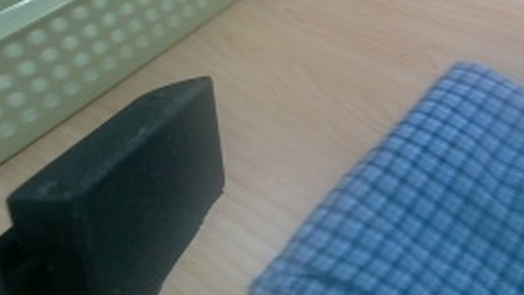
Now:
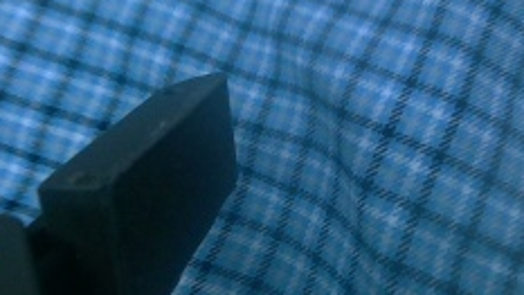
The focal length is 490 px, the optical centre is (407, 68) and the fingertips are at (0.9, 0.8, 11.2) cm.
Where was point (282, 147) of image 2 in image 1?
[513, 235]
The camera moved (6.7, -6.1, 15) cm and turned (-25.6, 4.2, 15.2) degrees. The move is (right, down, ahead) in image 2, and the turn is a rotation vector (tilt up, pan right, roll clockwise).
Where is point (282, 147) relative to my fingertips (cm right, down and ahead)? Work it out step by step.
Same point in image 1: (513, 235)
Lens distortion: small
With the camera's turn undone = (513, 235) rotated by (25.6, -4.2, -15.2) degrees = (482, -16)
Disparity in x = 482 - 282 = 200 px
Pixels from centre = 482 - 407 = 75 px
Depth = (focal length · move right - pixels from centre · move ahead) / disparity = (490 · 6.7 - 75 · 15) / 200 = (3283 - 1125) / 200 = 2158 / 200 = 10.8 cm
Right of the camera = (x - centre x) · depth / focal length = (282 - 407) · 10.8 / 490 = -2.8 cm
Down from the camera = (y - centre y) · depth / focal length = (147 - 68) · 10.8 / 490 = 1.7 cm
Offset = (right, down, depth) - fingertips = (-2.8, 1.7, 10.8) - (0.9, 0.8, 11.2) = (-3.7, 0.9, -0.4) cm
Would the fingertips close on that exact spot? maybe
